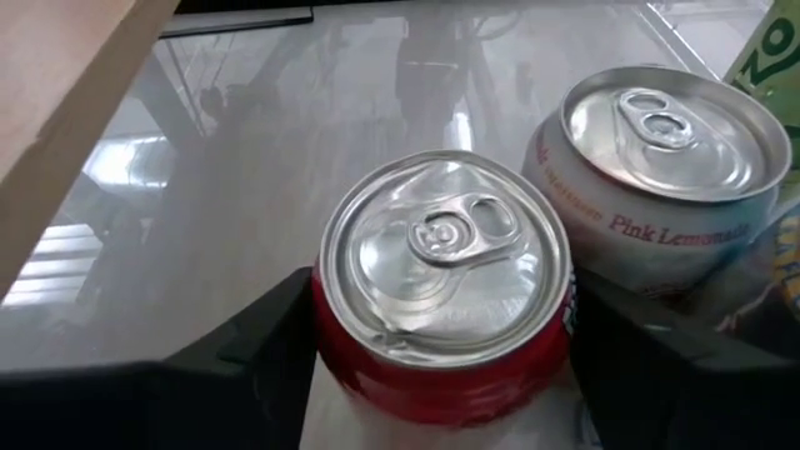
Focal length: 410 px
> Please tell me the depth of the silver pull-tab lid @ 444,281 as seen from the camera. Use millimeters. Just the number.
83
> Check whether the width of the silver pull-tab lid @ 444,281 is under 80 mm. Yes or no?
yes
